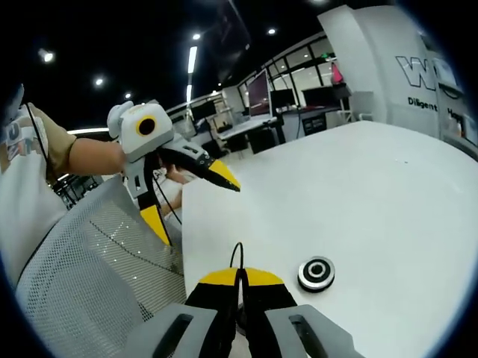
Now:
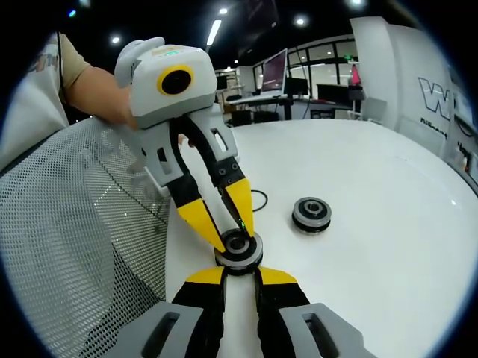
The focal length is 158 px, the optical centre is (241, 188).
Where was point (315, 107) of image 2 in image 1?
[306, 116]
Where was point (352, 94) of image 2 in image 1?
[338, 93]
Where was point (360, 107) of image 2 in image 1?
[348, 104]
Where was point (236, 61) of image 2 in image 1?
[219, 84]
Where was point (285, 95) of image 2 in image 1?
[274, 118]
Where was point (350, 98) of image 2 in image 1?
[337, 97]
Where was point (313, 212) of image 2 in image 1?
[316, 272]
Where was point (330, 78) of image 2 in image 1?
[313, 81]
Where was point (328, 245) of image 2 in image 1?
[333, 295]
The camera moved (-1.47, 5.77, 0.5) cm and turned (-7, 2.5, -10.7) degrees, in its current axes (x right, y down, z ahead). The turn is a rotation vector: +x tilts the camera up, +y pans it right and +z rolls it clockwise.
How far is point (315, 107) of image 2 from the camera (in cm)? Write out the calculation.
In image 1: (306, 116)
Lens distortion: too large to triangulate
Depth ≈ 142.7 cm
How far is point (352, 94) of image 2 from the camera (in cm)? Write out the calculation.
In image 1: (338, 93)
Lens distortion: too large to triangulate
Depth ≈ 128.5 cm
